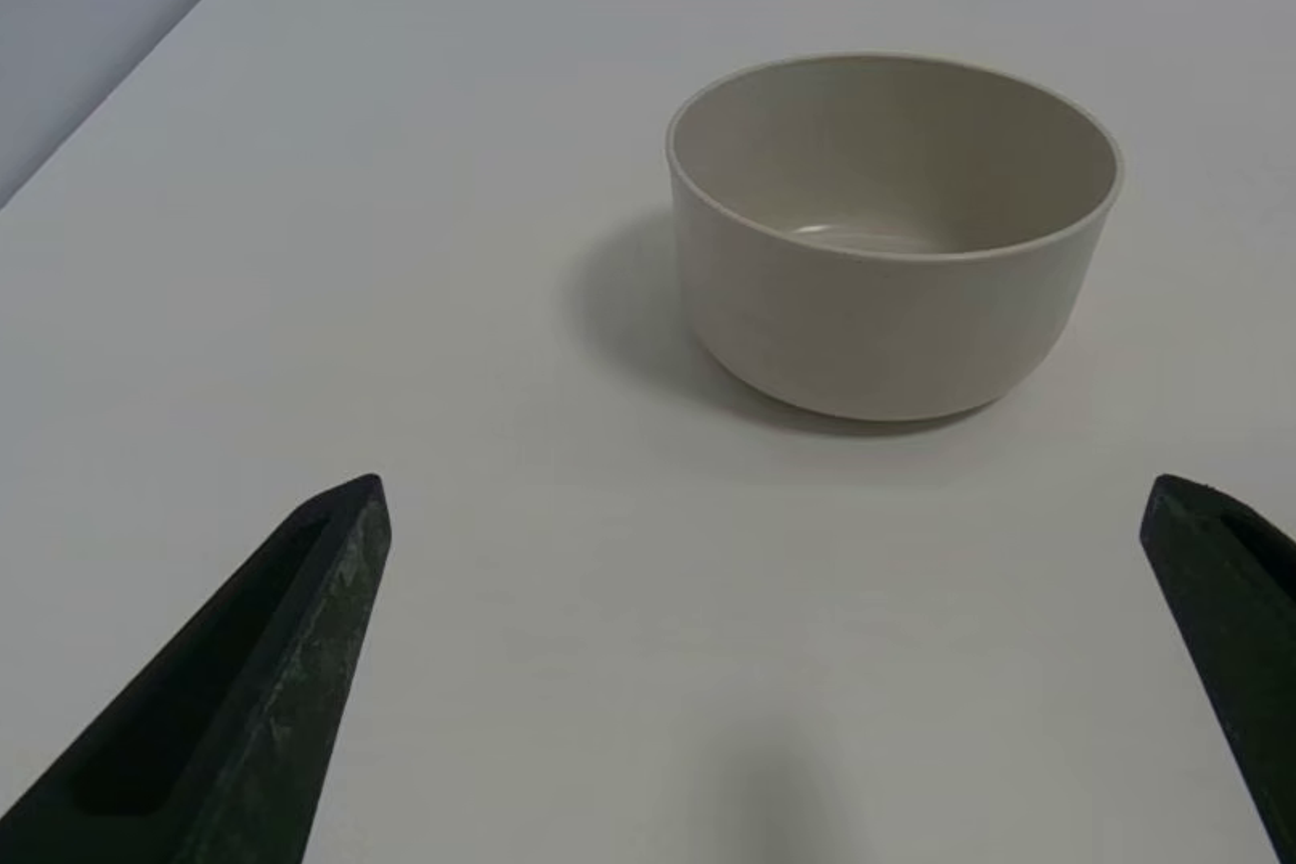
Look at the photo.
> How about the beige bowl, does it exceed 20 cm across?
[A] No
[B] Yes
A
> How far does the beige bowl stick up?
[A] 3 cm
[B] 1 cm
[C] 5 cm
C
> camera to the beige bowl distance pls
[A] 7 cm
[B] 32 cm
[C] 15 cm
B
